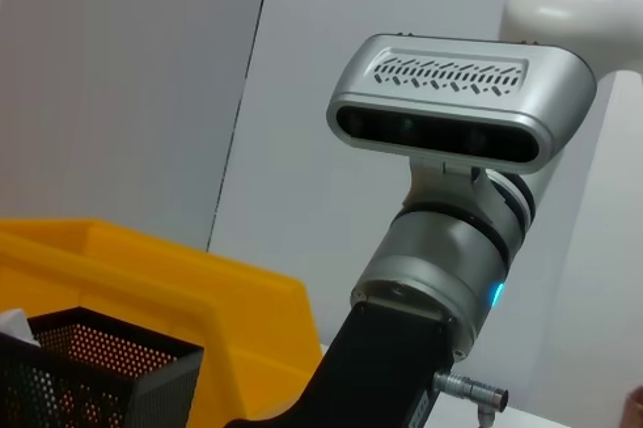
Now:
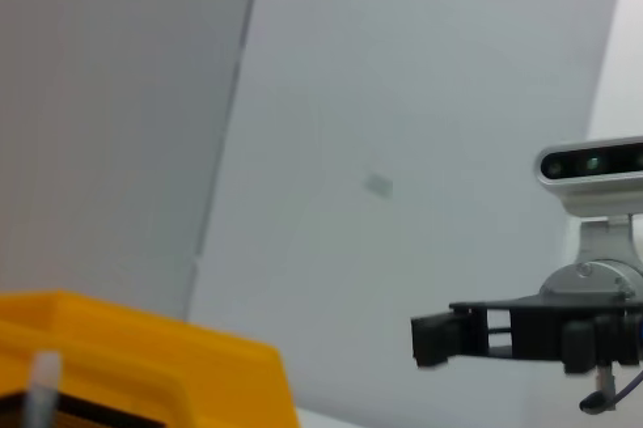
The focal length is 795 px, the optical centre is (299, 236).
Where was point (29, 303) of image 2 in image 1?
[64, 229]
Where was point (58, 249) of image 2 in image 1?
[89, 178]
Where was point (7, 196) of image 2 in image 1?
[41, 124]
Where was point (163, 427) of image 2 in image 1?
[200, 349]
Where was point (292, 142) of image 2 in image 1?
[320, 78]
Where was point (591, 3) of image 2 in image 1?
out of view
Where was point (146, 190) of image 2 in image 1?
[174, 123]
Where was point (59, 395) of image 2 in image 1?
[99, 317]
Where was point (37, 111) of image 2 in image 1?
[71, 40]
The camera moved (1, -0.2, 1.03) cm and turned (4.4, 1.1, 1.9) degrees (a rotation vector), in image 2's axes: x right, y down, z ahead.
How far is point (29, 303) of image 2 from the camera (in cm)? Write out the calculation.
In image 1: (64, 229)
Lens distortion: small
Without the rotation = (64, 229) rotated by (-4.4, -1.1, -1.9) degrees = (48, 298)
Shift in x = 48 - 29 = 19 px
Pixels from centre = 48 - 299 = -251 px
Depth = (focal length × move right - pixels from centre × move ahead) / shift = (795 × 1 - (-251) × 1.03) / 19 = (795 - (-258.53)) / 19 = 1053.53 / 19 = 55.4 cm
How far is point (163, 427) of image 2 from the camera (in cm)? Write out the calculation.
In image 1: (200, 349)
Lens distortion: small
Without the rotation = (200, 349) rotated by (-4.4, -1.1, -1.9) degrees = (188, 416)
Shift in x = 188 - 163 = 25 px
Pixels from centre = 188 - 299 = -111 px
Depth = (focal length × move right - pixels from centre × move ahead) / shift = (795 × 1 - (-111) × 1.03) / 25 = (795 - (-114.33)) / 25 = 909.33 / 25 = 36.4 cm
